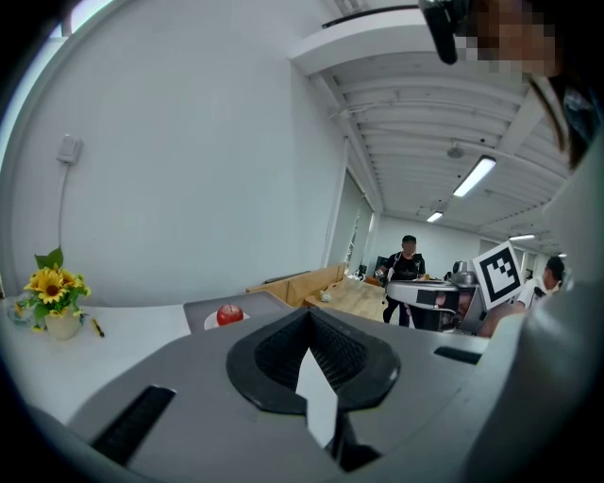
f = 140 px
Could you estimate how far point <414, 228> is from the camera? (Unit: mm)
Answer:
4166 millimeters.
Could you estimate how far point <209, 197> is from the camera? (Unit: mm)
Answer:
579 millimeters.
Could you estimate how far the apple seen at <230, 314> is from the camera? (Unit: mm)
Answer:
360 millimeters.
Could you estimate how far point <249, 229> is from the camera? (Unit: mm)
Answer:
804 millimeters.
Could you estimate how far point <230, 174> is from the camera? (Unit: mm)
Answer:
632 millimeters.
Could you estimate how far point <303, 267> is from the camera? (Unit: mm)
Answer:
1393 millimeters.
